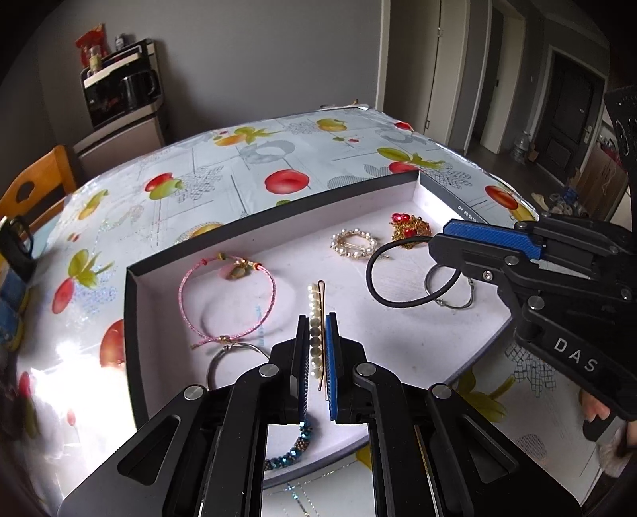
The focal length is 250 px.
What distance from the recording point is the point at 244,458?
0.04 metres

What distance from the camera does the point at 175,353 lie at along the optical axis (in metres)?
0.15

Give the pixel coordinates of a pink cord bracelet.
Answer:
(227, 306)

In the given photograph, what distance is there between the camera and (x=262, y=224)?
0.625 ft

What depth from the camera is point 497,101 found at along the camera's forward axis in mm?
1868

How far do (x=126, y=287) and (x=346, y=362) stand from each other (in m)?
0.16

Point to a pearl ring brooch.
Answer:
(353,243)

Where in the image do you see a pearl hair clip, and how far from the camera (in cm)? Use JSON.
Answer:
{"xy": [315, 314], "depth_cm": 12.6}

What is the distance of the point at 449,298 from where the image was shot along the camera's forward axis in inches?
6.98

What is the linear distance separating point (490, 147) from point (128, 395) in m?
3.60

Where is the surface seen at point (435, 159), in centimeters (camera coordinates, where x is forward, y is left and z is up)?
(34.5, -19.1, 17.0)

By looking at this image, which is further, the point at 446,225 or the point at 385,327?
the point at 385,327

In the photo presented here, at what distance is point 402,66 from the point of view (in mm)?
1441

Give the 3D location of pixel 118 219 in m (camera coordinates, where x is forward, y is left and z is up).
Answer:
(0.259, 0.286, 0.062)

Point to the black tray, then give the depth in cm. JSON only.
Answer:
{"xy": [133, 318], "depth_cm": 13.2}

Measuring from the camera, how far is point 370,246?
212 mm

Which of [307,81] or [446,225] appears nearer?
[446,225]

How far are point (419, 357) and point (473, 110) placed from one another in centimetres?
262.2

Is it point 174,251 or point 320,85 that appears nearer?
point 174,251

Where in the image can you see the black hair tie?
(382,292)

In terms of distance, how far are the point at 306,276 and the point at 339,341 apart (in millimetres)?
101

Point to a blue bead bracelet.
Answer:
(296, 449)

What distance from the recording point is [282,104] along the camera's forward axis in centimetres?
115.5
